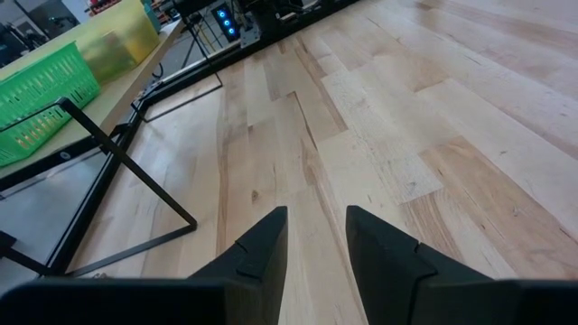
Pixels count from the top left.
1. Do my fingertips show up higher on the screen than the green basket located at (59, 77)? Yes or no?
No.
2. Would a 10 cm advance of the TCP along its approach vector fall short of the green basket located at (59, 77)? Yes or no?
yes
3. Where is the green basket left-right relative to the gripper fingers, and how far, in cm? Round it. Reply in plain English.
Just about 23 cm left.
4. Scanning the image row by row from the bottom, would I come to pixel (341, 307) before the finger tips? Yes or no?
Yes.
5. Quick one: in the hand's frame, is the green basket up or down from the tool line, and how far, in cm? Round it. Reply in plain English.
A correction of 4 cm up.
